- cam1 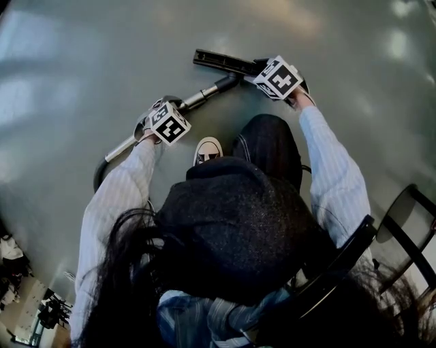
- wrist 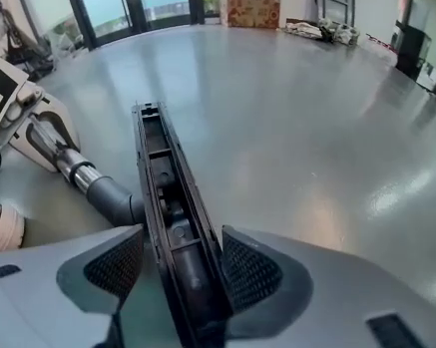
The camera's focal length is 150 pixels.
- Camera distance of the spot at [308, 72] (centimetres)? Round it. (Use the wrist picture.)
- Around 47 cm
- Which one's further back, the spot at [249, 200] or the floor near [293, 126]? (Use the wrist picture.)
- The floor near [293, 126]
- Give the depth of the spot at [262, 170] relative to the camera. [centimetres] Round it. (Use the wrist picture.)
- Around 23 cm
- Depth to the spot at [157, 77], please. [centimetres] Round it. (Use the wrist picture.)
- Around 43 cm
